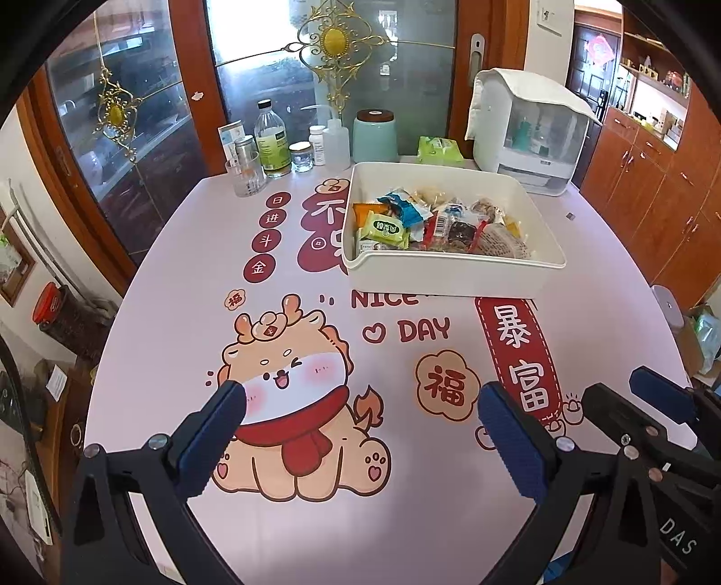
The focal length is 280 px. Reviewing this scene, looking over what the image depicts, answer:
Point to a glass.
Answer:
(246, 177)

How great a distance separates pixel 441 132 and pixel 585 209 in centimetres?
46.3

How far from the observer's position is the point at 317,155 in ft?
1.990

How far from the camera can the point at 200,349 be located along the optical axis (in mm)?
341

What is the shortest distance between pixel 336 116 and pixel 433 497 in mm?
784

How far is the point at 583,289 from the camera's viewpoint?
38.2 cm

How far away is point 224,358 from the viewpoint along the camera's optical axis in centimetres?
33.4

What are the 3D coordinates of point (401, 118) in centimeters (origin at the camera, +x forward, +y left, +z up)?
(61.0, -11.3, 49.6)

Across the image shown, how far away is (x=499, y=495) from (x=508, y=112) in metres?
0.645

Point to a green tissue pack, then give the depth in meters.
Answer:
(439,151), 0.532 meters

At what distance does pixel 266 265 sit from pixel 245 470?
0.306 m

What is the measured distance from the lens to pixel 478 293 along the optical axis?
1.206 feet

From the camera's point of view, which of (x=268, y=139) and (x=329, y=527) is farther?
(x=268, y=139)

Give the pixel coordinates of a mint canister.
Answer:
(373, 135)

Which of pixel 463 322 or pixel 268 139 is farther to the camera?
pixel 268 139

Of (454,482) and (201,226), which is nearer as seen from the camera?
(454,482)

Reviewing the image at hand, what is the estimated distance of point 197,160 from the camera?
5.293 ft

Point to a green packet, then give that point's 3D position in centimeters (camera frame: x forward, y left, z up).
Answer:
(385,229), at (38.1, -3.7, 10.7)

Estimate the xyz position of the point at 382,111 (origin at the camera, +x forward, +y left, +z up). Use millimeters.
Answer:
(534, -57, 455)

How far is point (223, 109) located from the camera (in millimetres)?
517

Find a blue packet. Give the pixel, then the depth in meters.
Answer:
(401, 205), 0.374 meters

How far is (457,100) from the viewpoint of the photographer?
1.771 feet

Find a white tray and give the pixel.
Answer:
(450, 269)
